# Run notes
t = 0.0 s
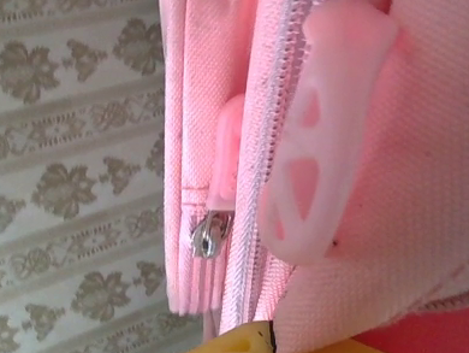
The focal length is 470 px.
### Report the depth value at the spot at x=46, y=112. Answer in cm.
Estimated at 54.9 centimetres.

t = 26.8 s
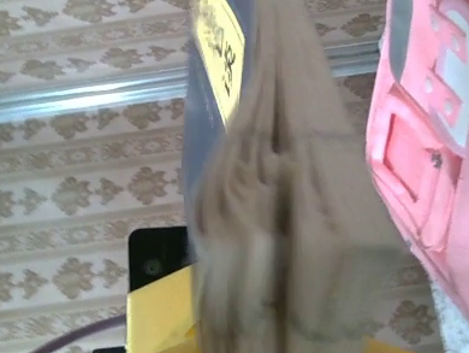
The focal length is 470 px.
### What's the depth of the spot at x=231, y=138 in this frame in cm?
6.4 centimetres, roughly.

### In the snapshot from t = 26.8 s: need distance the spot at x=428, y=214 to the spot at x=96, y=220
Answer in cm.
It comes to 57.3 centimetres.

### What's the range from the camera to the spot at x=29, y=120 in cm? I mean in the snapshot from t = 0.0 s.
About 54.3 centimetres.

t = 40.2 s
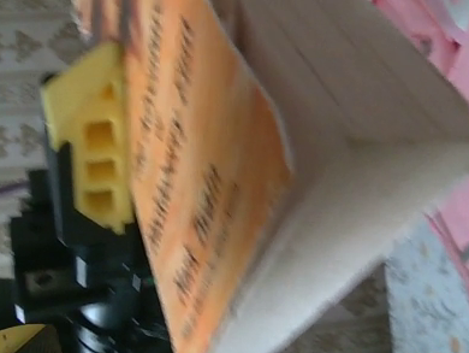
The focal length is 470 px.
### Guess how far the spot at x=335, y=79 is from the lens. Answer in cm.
Looks like 6.9 centimetres.

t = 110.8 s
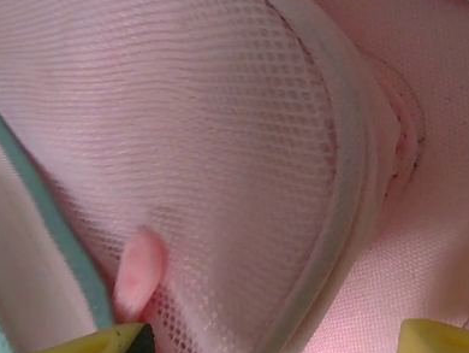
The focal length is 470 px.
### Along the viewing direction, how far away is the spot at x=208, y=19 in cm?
Estimated at 9.8 centimetres.

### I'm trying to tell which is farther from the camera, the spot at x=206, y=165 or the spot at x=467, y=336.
The spot at x=206, y=165 lies farther out.

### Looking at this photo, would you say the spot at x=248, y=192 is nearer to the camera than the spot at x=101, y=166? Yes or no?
yes

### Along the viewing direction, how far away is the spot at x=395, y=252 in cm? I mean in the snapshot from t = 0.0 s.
Around 8.0 centimetres.

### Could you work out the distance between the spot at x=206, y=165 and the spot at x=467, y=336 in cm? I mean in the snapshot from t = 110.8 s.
It's about 6.1 centimetres.

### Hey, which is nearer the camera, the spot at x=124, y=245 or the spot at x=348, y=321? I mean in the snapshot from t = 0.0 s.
Closer: the spot at x=348, y=321

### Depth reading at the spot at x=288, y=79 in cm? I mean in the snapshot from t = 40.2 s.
That's 6.6 centimetres.

